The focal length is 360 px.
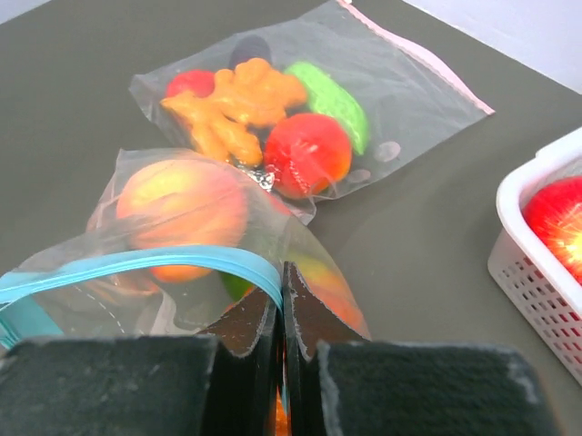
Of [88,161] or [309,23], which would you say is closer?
[88,161]

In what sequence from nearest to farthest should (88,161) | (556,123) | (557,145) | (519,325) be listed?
(557,145), (519,325), (88,161), (556,123)

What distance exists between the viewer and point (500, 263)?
11.17 inches

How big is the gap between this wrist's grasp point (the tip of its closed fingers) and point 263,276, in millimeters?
31

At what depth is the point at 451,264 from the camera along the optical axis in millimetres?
322

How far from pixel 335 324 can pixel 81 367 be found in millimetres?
61

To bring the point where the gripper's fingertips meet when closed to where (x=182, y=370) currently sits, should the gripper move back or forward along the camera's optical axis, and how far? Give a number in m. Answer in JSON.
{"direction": "back", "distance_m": 0.117}

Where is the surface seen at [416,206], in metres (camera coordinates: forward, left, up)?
(0.348, -0.123, 0.014)

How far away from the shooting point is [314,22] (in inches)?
17.97

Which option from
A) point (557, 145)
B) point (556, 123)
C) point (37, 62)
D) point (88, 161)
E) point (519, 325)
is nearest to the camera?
point (557, 145)

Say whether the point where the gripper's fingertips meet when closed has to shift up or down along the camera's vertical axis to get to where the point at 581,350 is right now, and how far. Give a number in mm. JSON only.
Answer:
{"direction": "down", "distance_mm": 69}

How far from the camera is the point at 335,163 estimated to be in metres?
0.30

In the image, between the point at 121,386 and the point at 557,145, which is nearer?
the point at 121,386

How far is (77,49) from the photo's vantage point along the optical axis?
0.44 meters

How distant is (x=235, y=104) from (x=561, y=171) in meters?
0.26

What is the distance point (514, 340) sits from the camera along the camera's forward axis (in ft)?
0.96

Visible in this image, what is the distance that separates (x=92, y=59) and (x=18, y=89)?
88mm

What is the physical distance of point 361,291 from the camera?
310 millimetres

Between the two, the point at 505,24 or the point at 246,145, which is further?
the point at 505,24

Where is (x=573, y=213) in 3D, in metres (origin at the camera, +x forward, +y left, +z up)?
(0.220, -0.177, 0.005)

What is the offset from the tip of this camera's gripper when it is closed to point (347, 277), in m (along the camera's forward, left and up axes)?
(0.166, -0.054, -0.030)

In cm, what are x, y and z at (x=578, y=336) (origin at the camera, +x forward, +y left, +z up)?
(23.5, -19.2, -7.7)

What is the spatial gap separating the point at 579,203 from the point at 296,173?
0.19m

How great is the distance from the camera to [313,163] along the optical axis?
294mm

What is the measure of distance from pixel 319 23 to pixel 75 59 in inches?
12.11

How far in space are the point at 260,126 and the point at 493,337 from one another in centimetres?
27.0

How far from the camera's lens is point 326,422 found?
31mm
